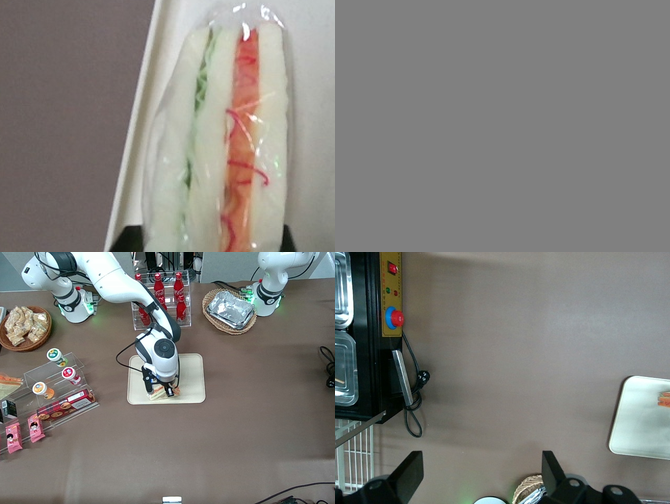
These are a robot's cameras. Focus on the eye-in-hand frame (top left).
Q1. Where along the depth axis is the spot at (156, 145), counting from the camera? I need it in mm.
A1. approx. 158 millimeters

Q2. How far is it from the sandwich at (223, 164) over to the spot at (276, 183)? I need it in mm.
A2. approx. 20 millimeters

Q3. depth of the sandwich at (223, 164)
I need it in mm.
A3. approx. 141 millimeters

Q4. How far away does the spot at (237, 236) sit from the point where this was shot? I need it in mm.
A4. approx. 131 millimeters

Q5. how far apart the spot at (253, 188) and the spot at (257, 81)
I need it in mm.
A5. approx. 41 millimeters

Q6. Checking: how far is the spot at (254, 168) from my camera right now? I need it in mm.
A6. approx. 139 millimeters

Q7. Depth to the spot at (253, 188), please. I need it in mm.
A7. approx. 136 millimeters

